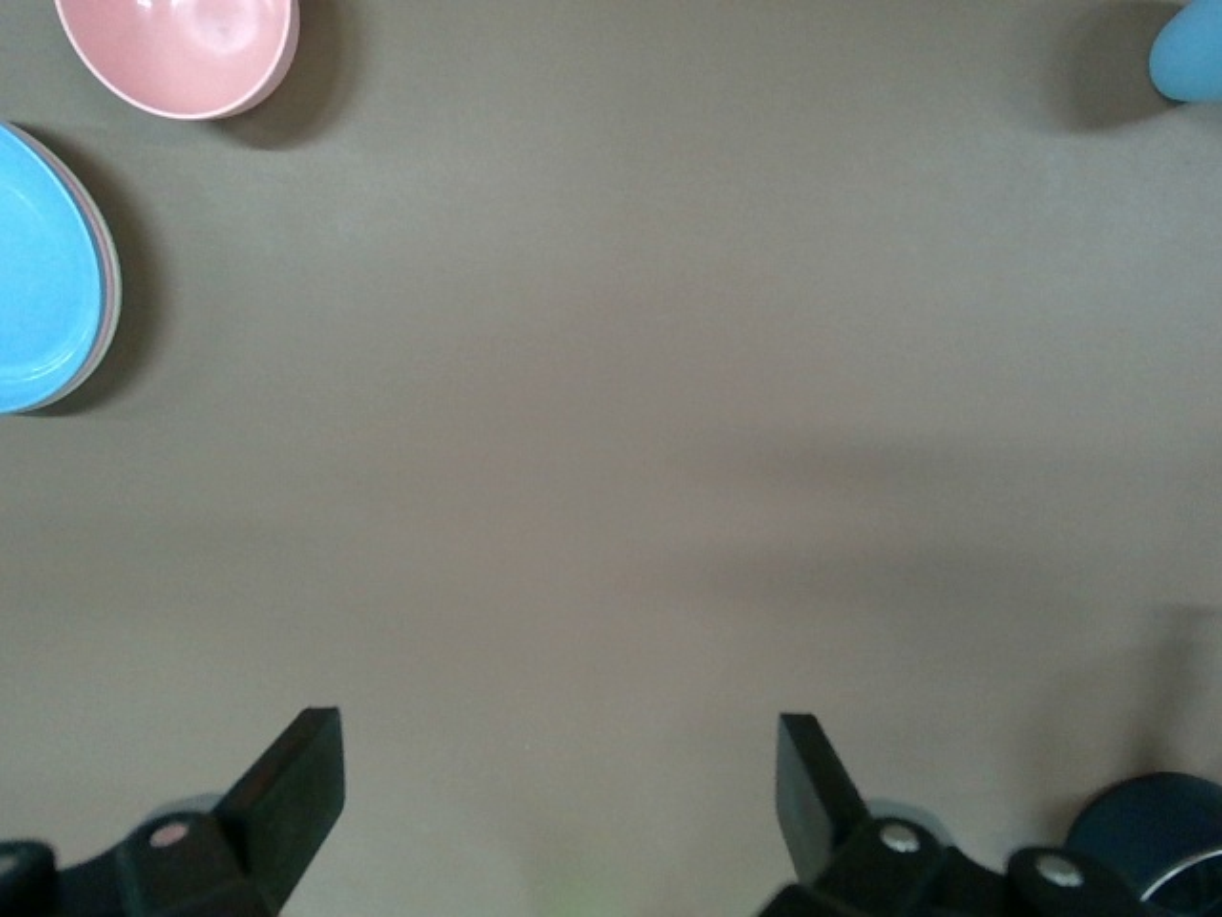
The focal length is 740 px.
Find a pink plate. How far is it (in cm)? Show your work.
Position in the image: (184, 58)
Edges: (83, 60), (291, 60)
Apparent size = 291 - 83 = 208 px
Real size ≈ 12.1 cm
Depth = focal length · real size / apparent size = 740 · 12.1 / 208 = 43.0 cm
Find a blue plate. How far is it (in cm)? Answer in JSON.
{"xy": [52, 272], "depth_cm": 49.6}
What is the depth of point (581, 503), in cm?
54.6
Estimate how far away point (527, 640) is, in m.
0.574
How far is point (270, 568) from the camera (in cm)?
56.2
